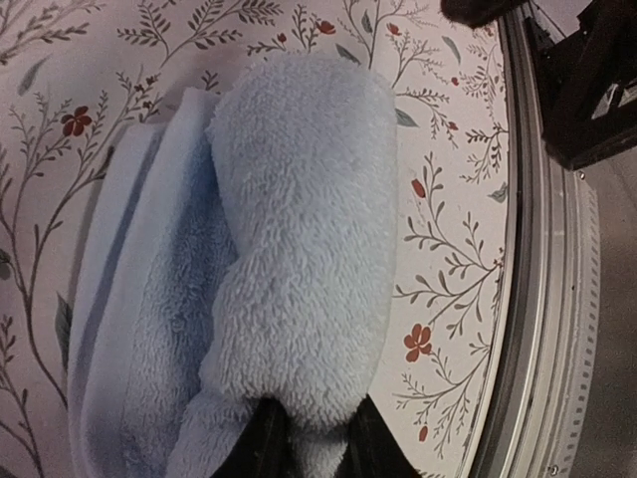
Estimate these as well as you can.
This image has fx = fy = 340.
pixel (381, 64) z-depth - 18.4cm
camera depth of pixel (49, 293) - 9.7cm
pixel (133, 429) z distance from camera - 8.7cm
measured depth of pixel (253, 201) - 8.1cm
